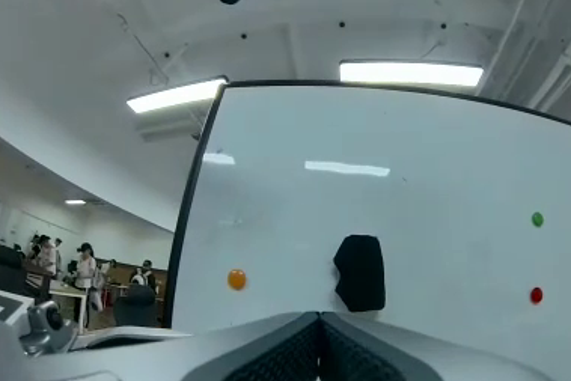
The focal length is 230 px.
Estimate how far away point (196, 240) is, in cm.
37.1
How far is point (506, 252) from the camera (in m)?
0.362
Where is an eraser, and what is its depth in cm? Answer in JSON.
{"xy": [357, 273], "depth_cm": 31.8}
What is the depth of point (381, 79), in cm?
174.2
